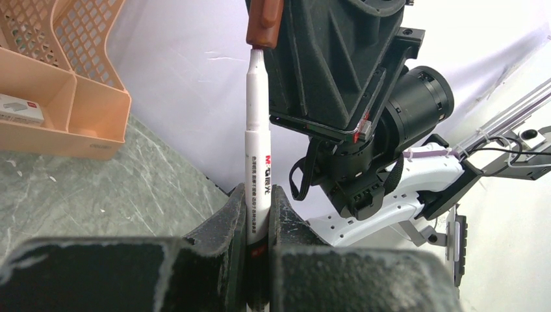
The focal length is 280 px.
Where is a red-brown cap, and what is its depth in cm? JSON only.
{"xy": [264, 30], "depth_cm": 9.4}
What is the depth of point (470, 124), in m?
0.76
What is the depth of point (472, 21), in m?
0.65
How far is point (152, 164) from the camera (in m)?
0.51
